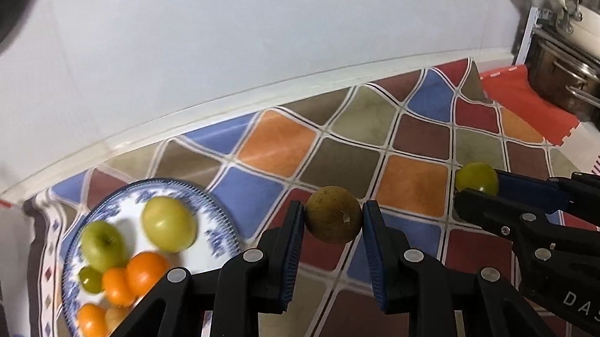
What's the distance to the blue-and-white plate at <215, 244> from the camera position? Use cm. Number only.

18.5

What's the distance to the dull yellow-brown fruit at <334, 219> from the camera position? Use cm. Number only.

10.6

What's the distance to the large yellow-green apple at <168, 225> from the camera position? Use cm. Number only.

16.6

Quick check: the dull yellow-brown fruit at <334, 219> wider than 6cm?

no

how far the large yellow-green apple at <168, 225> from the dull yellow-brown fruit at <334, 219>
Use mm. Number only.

146

